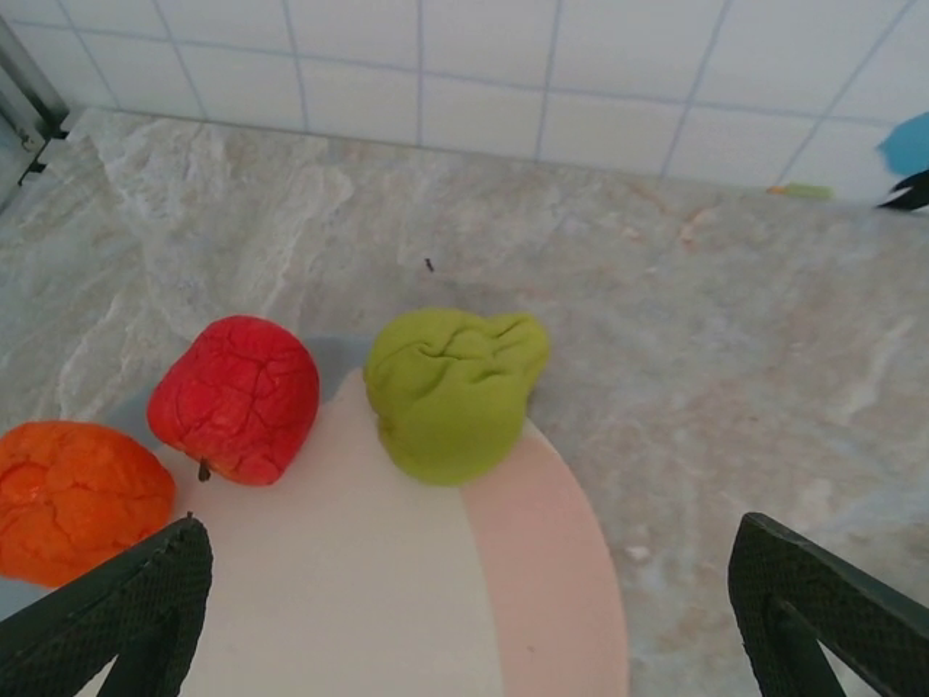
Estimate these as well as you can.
If a vertical crop line were drawn between the wrinkled yellow-green fruit at x=450, y=373 and the red fruit at x=237, y=405, which side, right or left, should you keep to retain the wrinkled yellow-green fruit at x=450, y=373?
1: left
2: right
2: right
To avoid crossing, the arm entering from the image's left edge should take which object, the wrinkled yellow-green fruit at x=450, y=373 or the red fruit at x=237, y=405?
1: the red fruit
2: the wrinkled yellow-green fruit
1: the red fruit
